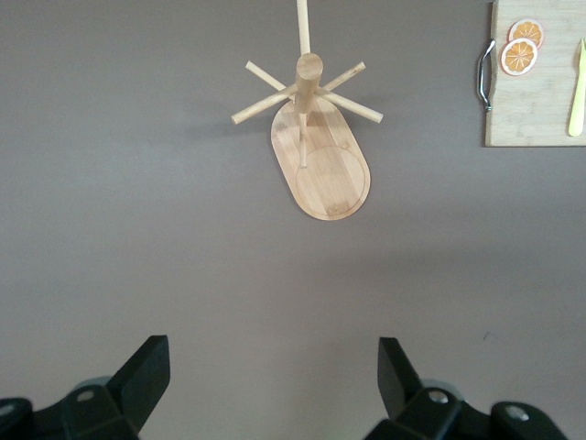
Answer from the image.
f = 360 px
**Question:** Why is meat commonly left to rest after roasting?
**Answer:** Resting allows the juices to redistribute, so that the meat stays moist when it is carved.

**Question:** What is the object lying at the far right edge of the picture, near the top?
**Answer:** A pale yellow-green knife

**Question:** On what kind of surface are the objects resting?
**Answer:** The objects are resting on a plain, smooth grey surface.

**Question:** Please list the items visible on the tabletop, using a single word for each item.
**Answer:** Rack, board, oranges, knife

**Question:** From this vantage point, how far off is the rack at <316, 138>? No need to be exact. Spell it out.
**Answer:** Sixty centimetres.

